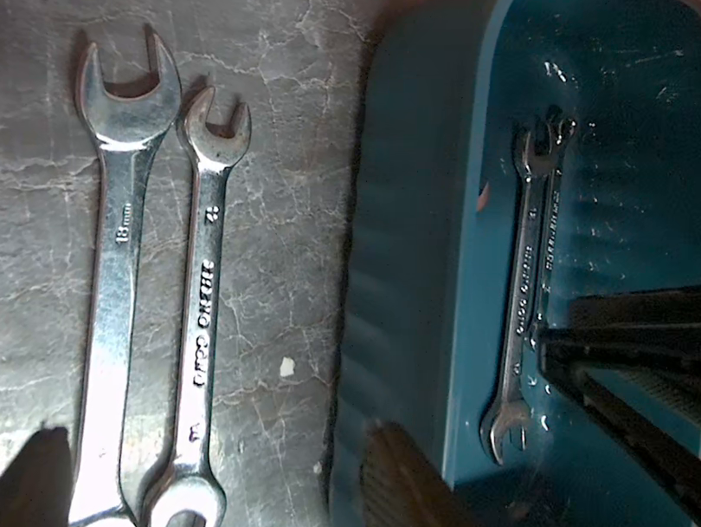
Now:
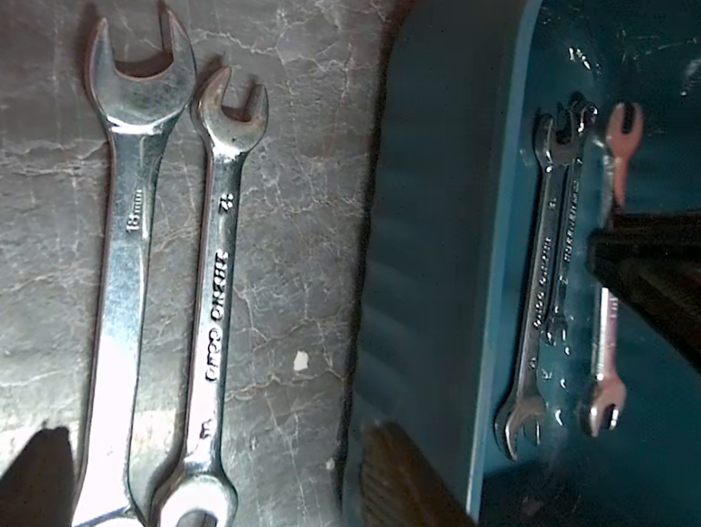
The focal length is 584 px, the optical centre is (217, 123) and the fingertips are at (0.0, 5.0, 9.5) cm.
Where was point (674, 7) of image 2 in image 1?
[646, 23]
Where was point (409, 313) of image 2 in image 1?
[389, 321]
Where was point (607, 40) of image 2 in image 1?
[584, 54]
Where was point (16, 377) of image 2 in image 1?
[13, 382]
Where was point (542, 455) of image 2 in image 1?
[528, 460]
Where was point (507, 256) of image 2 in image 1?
[481, 268]
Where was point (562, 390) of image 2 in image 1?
[547, 396]
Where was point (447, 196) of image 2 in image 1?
[421, 210]
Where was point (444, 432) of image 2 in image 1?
[419, 433]
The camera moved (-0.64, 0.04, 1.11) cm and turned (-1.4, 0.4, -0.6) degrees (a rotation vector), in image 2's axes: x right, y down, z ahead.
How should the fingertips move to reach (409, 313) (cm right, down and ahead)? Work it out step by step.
In image 1: (389, 321)
Lens distortion: small
Without the rotation = (389, 321) rotated by (1.4, -0.4, 0.6) degrees = (381, 307)
Parallax in x = 381 − 409 = -28 px
Pixels from centre = 381 − 217 = 164 px
Depth = (focal length × move right − pixels from centre × move ahead) / parallax = (584 × (-0.64) − 164 × 1.11) / (-28) = (-373.76 − 182.04) / (-28) = -555.8 / (-28) = 19.8 cm
Right of the camera ≈ 6.6 cm
Down from the camera ≈ 6.1 cm
Offset = (right, down, depth) − fingertips = (6.6, 6.1, 19.8) − (0.0, 5.0, 9.5) = (6.6, 1.1, 10.3) cm
Would the fingertips close on that exact spot? no
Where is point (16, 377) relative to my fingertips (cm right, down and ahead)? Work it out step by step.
In image 1: (13, 382)
Lens distortion: small, but non-square pixels can throw off triangulation
Depth ≈ 16.7 cm
Right of the camera ≈ -5.7 cm
Down from the camera ≈ 6.8 cm
Offset = (right, down, depth) − fingertips = (-5.7, 6.8, 16.7) − (0.0, 5.0, 9.5) = (-5.7, 1.8, 7.2) cm
Would the fingertips close on that exact spot? no
